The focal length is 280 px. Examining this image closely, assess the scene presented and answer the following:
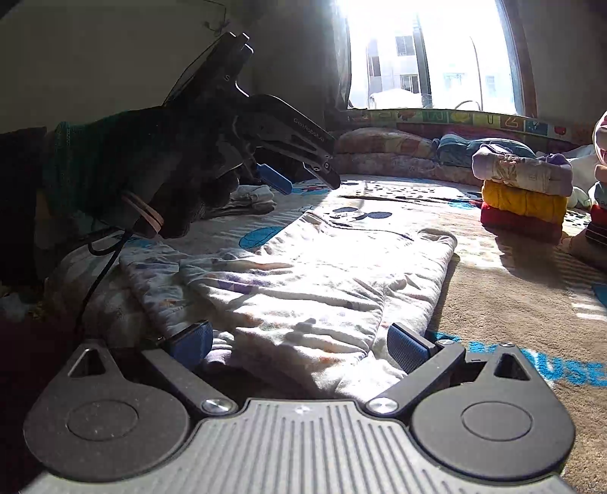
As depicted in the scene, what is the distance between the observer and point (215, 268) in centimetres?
31.6

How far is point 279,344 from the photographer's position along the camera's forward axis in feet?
0.622

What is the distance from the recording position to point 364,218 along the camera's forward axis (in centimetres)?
57.8

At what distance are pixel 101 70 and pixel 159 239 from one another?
158.9cm

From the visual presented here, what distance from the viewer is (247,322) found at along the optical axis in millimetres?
218

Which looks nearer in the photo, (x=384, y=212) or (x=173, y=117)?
(x=173, y=117)

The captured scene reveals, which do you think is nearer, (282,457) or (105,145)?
(282,457)

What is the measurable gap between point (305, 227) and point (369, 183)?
0.760m

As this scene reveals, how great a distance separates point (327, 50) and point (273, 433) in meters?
2.119

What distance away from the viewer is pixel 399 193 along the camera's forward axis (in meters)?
0.892

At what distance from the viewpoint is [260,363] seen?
0.196 m

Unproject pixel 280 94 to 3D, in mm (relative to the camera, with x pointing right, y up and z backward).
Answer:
(-155, 1329, -2052)

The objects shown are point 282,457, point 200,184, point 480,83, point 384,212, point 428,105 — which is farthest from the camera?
point 428,105

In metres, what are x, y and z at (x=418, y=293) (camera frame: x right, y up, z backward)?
(0.111, -0.035, -0.248)

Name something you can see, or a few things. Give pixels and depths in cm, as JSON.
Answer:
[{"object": "sill strip", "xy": [474, 122], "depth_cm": 132.2}, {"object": "blanket", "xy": [512, 304], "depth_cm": 24.1}]

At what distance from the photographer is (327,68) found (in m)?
1.625

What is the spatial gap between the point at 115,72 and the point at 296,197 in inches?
61.62

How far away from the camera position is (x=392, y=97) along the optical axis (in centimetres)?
165.6
